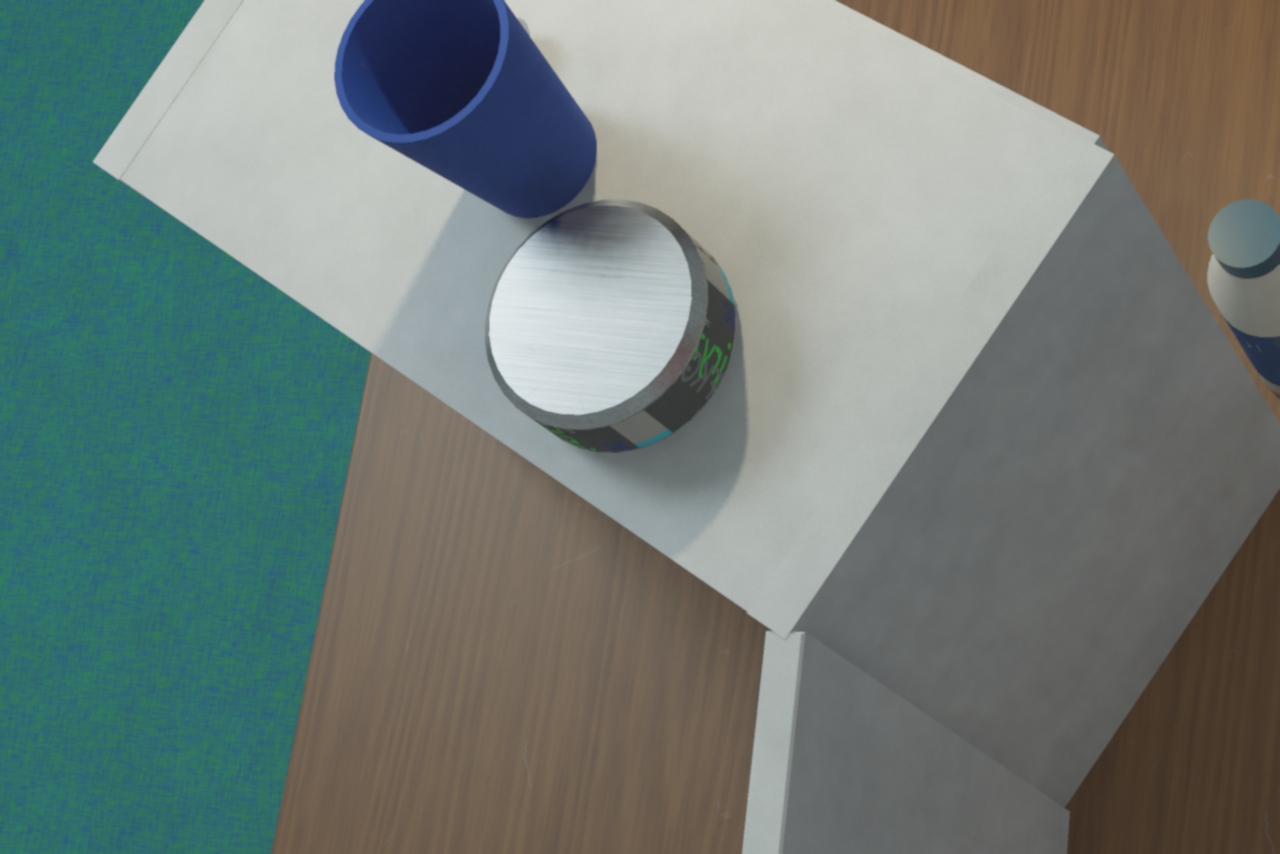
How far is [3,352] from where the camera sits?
8.354 feet

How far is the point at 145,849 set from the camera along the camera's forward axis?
7.517 ft

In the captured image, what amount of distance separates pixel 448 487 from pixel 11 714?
121.0 centimetres

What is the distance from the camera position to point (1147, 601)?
1.085 metres

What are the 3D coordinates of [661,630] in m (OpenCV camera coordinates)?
(0.011, 0.100, 1.247)

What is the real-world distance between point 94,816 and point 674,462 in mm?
1570

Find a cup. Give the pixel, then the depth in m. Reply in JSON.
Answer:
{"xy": [438, 73], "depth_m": 0.919}

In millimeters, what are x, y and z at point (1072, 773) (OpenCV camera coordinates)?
(191, 153, 1121)

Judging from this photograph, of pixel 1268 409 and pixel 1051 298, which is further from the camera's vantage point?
pixel 1268 409

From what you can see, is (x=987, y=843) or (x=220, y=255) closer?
(x=987, y=843)

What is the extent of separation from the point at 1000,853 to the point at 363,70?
0.414m

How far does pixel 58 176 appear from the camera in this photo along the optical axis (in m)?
2.590

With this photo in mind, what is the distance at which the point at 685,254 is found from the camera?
865 millimetres

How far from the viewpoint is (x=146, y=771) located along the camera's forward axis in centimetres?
231.7

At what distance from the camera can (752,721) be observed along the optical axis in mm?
1212

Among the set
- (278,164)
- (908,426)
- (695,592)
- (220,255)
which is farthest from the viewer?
(220,255)

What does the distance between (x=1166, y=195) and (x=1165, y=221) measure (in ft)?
0.044

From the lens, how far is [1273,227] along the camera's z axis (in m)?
1.030
